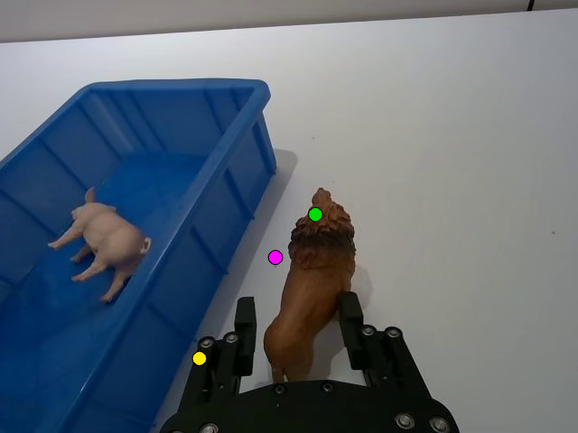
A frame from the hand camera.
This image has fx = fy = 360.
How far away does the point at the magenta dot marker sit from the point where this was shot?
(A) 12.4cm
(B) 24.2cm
B
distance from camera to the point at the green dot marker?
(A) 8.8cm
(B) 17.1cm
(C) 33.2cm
B
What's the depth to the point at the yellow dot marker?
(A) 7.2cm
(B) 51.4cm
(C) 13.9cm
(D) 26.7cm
C
